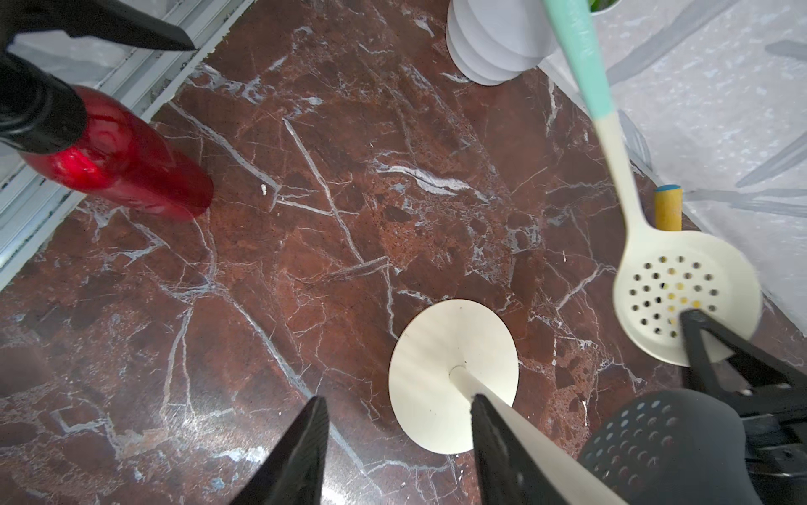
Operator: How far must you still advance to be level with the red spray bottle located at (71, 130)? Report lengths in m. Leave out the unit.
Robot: 0.066
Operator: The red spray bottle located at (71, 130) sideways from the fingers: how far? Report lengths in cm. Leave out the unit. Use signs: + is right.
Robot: -13.9
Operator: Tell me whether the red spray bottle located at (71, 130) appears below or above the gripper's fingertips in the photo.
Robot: above
